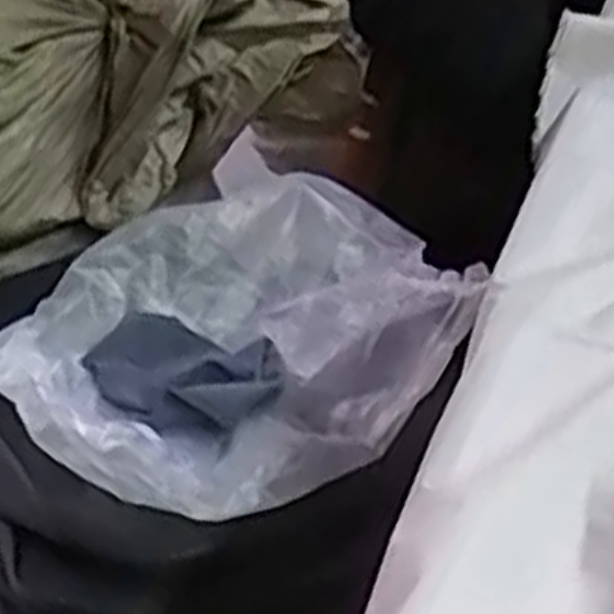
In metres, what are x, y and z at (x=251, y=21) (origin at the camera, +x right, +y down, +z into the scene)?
(-0.063, -0.318, 1.313)

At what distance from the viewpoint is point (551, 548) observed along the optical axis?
0.544m

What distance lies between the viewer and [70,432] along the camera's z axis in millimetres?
857

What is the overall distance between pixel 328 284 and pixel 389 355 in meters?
0.117

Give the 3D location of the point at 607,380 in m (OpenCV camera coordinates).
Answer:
(0.171, 0.042, 0.680)

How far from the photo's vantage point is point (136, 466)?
32.49 inches

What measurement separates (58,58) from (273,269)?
315 mm

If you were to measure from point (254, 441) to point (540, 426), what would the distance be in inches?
14.25

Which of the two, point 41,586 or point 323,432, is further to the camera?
point 323,432

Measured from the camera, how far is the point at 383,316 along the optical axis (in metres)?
1.028

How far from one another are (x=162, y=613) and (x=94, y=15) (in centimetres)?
66.6

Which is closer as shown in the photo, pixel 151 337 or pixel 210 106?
pixel 151 337

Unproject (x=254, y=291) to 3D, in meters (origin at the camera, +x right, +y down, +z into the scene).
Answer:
(-0.051, -0.014, 1.127)

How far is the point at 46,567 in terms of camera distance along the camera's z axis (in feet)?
2.913

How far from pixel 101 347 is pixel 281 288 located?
7.24 inches

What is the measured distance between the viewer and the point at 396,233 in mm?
1118

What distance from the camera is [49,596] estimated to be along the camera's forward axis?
2.909 ft

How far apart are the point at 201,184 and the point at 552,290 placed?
63.8cm

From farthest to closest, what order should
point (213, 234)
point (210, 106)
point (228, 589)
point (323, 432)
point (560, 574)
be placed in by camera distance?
1. point (210, 106)
2. point (213, 234)
3. point (323, 432)
4. point (228, 589)
5. point (560, 574)

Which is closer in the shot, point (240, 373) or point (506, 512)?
point (506, 512)

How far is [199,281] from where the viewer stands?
1.098 meters

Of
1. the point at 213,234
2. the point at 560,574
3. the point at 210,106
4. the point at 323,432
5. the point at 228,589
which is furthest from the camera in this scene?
the point at 210,106

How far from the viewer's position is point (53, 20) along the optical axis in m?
1.190
